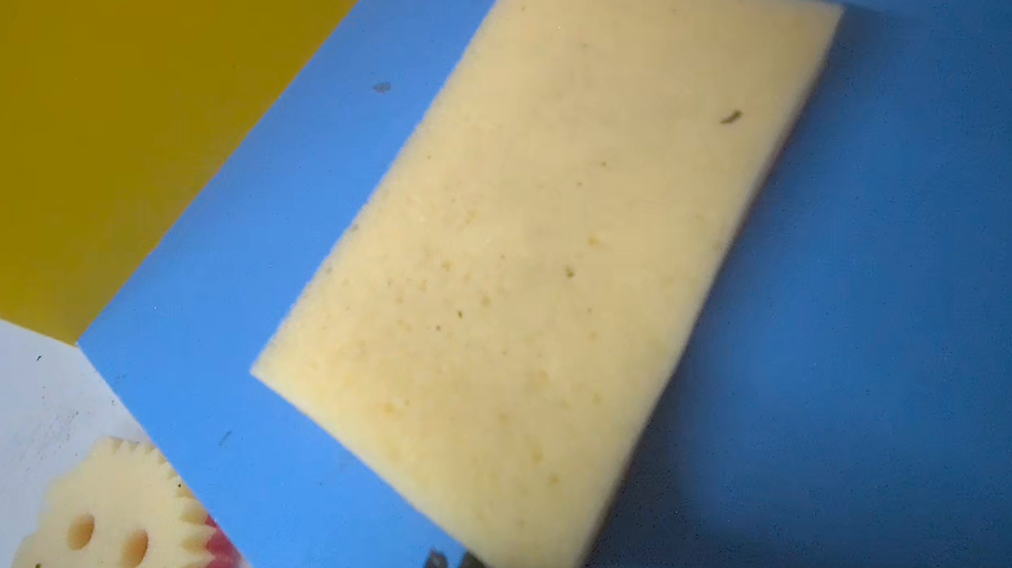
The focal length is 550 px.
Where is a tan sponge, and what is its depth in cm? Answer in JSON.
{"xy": [540, 273], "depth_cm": 10.2}
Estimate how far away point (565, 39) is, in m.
0.122
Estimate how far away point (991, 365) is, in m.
0.092
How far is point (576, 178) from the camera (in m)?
0.108
